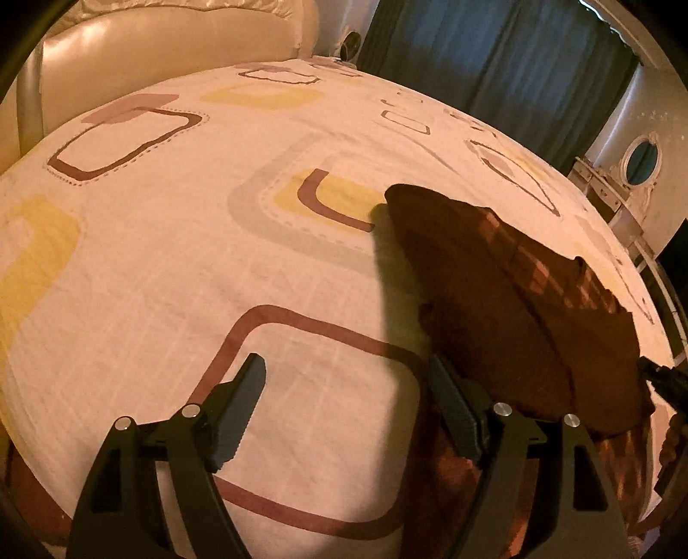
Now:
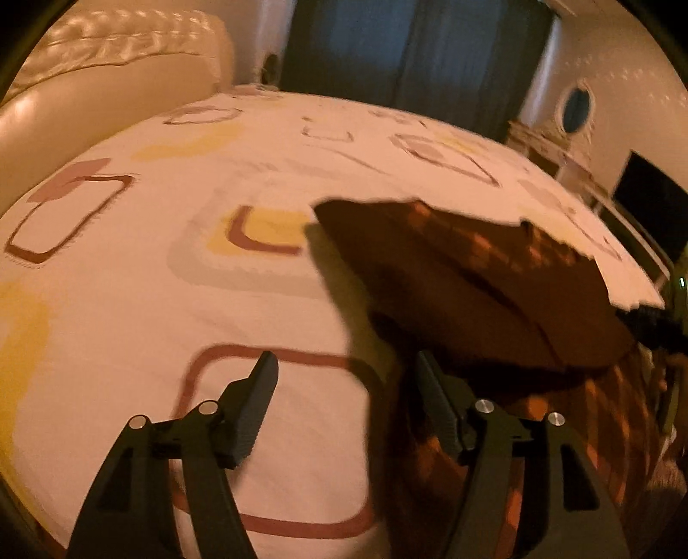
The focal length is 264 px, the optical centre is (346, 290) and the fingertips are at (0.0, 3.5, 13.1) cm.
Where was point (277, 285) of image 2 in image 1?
[344, 257]
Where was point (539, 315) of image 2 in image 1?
[572, 359]
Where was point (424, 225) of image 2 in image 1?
[492, 235]
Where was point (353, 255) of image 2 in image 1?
[419, 246]
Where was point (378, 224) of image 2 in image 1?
[450, 221]
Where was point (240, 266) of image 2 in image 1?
[306, 228]
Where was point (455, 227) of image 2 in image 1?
[520, 246]
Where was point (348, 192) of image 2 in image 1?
[421, 182]
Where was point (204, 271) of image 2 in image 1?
[267, 224]
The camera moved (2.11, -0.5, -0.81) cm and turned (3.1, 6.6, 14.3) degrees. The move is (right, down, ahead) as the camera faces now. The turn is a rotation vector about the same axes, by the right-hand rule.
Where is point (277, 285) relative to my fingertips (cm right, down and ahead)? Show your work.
Match in image 1: (344, 257)
Lens distortion: small
Without the rotation = (344, 257) rotated by (-3.1, -6.6, -14.3) degrees = (307, 276)
Shift in x = 307 - 277 = 30 px
Pixels from centre = 307 - 346 = -39 px
Depth = (focal length * move right - pixels from centre * move ahead) / shift = (264 * 2.11 - (-39) * (-0.81)) / 30 = (557.04 - 31.59) / 30 = 525.45 / 30 = 17.5 cm
Right of the camera = (x - centre x) * depth / focal length = (277 - 346) * 17.5 / 264 = -4.6 cm
Down from the camera = (y - centre y) * depth / focal length = (285 - 290) * 17.5 / 264 = -0.3 cm
From the fingertips = (right, down, depth) - fingertips = (-4.6, -0.3, 17.5) - (0.0, 3.5, 13.1) = (-4.6, -3.8, 4.4) cm
Between the fingers? no
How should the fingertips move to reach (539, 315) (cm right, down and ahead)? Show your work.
Match in image 1: (572, 359)
Lens distortion: too large to triangulate
Depth by eye ≈ 17.8 cm
Right of the camera ≈ 16.2 cm
Down from the camera ≈ 2.1 cm
From the fingertips = (right, down, depth) - fingertips = (16.2, 2.1, 17.8) - (0.0, 3.5, 13.1) = (16.2, -1.4, 4.7) cm
Between the fingers? no
